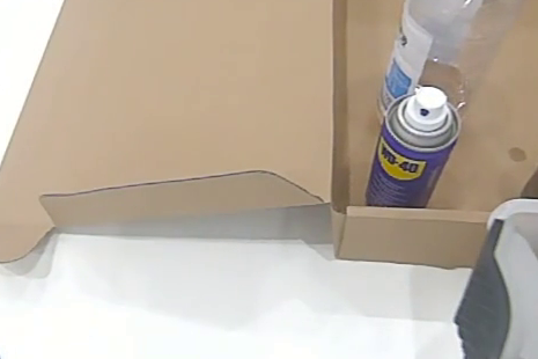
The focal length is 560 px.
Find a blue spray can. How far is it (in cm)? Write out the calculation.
Position in the image: (421, 124)
Edges: (379, 140), (447, 158)
Apparent span = √((447 - 379)² + (158 - 140)²) = 70 px
Actual span ≈ 4.1 cm
Depth = focal length × actual span / apparent span = 560 × 4.1 / 70 = 32.8 cm
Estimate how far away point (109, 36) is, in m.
0.508
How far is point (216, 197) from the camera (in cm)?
34.2
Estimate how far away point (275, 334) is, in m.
0.366
